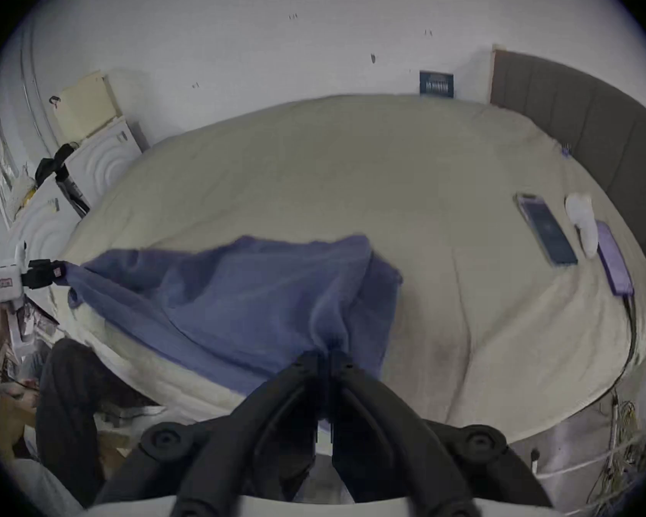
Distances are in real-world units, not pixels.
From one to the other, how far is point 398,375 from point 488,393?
0.089 m

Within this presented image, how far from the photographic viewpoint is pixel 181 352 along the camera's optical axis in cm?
18.3

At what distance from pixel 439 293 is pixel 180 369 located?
290mm

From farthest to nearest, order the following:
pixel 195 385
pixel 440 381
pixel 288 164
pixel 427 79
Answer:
pixel 427 79 → pixel 288 164 → pixel 195 385 → pixel 440 381

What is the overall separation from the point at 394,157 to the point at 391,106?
1.404ft

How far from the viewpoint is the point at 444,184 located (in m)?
0.296

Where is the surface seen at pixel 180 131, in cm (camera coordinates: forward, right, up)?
(107.8, -94.6, 83.7)

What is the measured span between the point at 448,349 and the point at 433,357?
0.017 m

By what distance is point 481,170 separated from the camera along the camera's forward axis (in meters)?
0.305

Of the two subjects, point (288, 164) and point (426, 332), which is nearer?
point (426, 332)

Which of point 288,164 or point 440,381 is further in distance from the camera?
point 288,164

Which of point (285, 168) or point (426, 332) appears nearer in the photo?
point (426, 332)

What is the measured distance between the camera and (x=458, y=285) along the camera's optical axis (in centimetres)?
20.1

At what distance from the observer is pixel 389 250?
0.797ft

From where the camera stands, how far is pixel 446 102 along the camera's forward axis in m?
0.624

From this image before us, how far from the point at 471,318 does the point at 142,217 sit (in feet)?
2.124

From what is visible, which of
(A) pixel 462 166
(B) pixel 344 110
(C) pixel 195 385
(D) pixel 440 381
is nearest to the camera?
(D) pixel 440 381

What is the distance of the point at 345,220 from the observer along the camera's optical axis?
0.927ft

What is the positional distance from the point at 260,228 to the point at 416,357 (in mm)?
252

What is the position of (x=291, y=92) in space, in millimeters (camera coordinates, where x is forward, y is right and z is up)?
(897, -167, 844)

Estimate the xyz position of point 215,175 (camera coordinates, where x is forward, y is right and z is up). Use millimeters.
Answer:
(436, -246, 188)

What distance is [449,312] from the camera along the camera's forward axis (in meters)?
0.186

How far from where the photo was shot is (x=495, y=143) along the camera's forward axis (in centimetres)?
35.4
